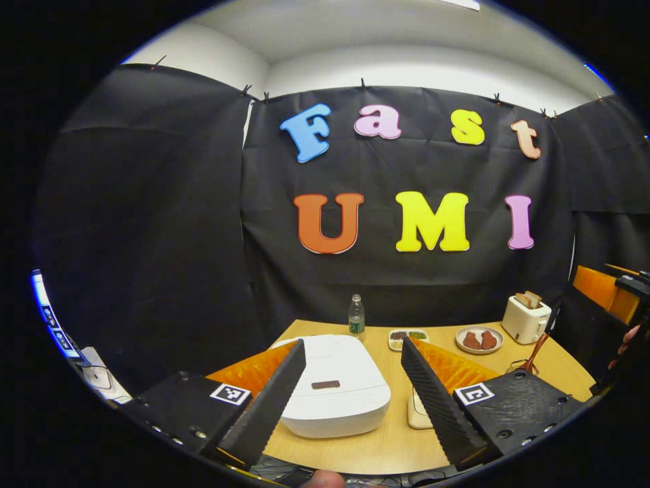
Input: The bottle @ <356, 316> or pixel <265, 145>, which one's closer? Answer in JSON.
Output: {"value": "bottle @ <356, 316>"}
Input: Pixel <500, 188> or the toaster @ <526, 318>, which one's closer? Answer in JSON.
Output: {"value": "toaster @ <526, 318>"}
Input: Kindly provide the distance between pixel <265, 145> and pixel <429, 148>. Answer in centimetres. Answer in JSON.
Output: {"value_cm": 76.3}
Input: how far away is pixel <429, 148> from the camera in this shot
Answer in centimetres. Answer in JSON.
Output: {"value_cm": 77.5}
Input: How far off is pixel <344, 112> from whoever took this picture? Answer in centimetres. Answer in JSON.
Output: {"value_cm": 83.8}
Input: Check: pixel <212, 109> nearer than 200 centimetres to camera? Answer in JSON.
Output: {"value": true}
